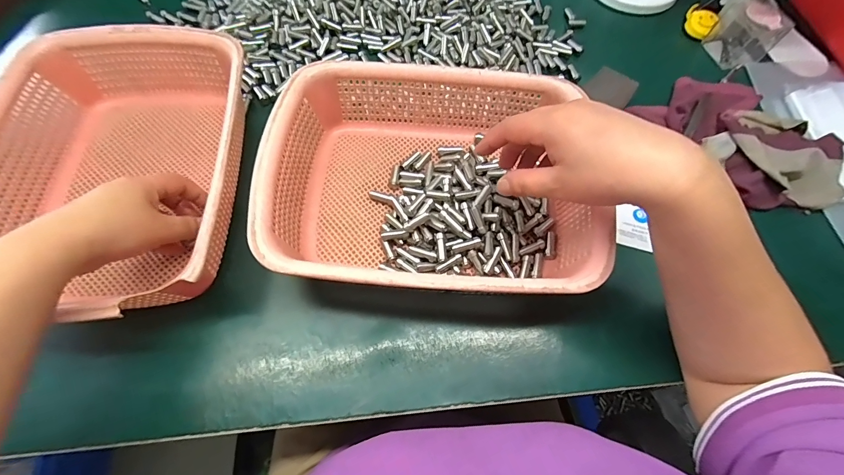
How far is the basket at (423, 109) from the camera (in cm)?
33.9
